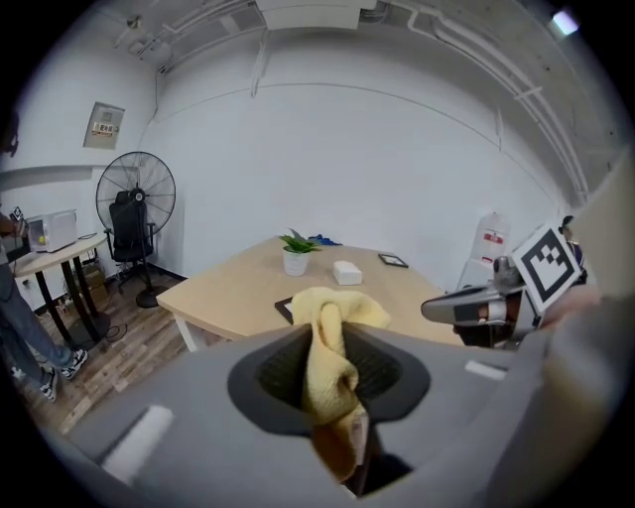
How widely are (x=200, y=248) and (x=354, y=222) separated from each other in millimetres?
1564

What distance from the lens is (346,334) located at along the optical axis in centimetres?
9.7

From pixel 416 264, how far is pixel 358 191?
2.648ft

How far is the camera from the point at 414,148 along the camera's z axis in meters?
0.939

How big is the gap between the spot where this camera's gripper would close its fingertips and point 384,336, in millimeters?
44

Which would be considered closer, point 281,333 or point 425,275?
point 281,333

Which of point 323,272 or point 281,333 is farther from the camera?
point 323,272

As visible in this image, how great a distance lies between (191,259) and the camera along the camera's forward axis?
1393mm

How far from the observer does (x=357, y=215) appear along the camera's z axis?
3.726 feet

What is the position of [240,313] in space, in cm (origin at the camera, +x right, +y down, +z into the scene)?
(-18.7, 14.3, 31.5)

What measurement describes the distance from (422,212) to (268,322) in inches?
52.13

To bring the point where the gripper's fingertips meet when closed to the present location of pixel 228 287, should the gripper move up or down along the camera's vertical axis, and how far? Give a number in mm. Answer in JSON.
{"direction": "down", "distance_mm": 51}

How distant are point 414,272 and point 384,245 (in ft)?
1.430

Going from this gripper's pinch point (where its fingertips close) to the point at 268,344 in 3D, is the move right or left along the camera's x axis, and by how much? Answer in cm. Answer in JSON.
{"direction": "left", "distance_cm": 3.6}

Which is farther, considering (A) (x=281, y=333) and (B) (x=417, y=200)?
(B) (x=417, y=200)

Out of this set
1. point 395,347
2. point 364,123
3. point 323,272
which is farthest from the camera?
point 364,123

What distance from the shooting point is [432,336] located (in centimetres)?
29.9

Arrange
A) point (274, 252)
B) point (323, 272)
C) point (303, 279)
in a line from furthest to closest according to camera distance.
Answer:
point (274, 252), point (323, 272), point (303, 279)

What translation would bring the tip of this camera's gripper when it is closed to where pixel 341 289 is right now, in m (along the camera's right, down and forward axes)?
(0.068, 0.073, 0.392)

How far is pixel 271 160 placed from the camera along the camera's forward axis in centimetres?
107.0

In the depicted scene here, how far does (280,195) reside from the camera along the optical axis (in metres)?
1.146

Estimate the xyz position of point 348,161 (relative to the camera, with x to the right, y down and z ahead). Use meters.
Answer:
(0.222, -0.701, 1.028)

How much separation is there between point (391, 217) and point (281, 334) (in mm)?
1232

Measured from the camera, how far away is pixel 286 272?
55.4 cm

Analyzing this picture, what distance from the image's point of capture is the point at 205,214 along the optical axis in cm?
124.1

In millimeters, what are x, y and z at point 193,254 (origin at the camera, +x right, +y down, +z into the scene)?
(-1396, 21, 1372)

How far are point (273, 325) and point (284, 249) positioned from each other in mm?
293
